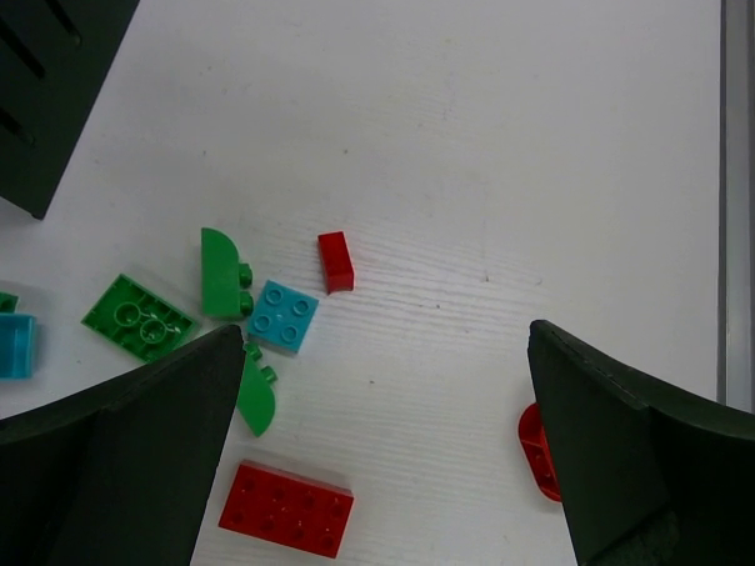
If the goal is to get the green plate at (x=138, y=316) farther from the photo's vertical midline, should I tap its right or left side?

right

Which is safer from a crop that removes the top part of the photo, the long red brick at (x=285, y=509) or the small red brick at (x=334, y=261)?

the long red brick

